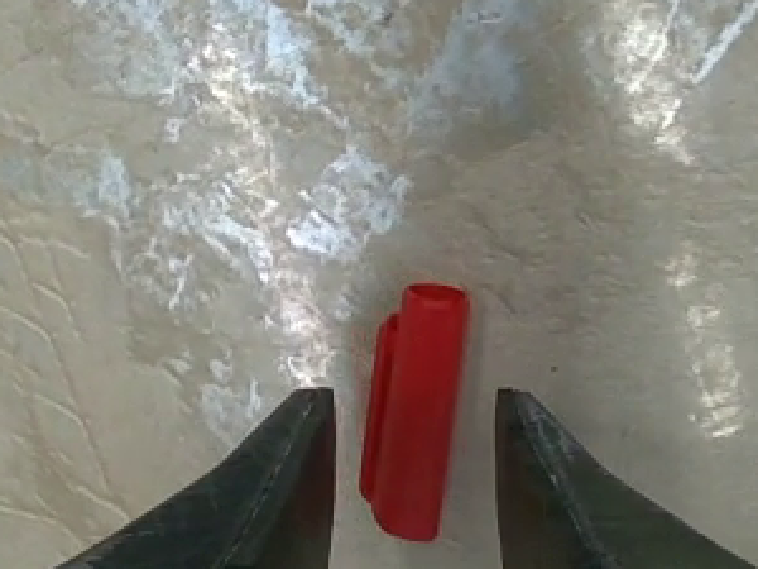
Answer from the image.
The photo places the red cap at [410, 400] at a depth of 158 mm.
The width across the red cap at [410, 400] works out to 14 mm.
